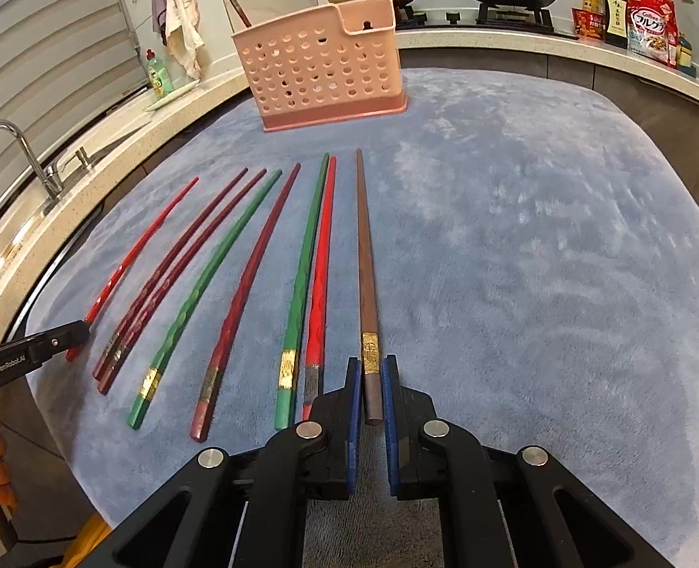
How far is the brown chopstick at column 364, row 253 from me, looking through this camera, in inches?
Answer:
About 7.1 in from the camera.
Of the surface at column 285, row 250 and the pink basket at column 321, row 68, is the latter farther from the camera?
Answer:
yes
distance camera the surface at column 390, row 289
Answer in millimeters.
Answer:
The depth is 165 mm.
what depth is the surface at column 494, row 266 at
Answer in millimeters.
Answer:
Roughly 158 mm from the viewpoint.
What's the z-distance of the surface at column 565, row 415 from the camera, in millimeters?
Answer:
Roughly 101 mm from the viewpoint.
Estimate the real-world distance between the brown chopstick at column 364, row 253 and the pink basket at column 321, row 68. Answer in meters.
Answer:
My estimate is 0.249 m.
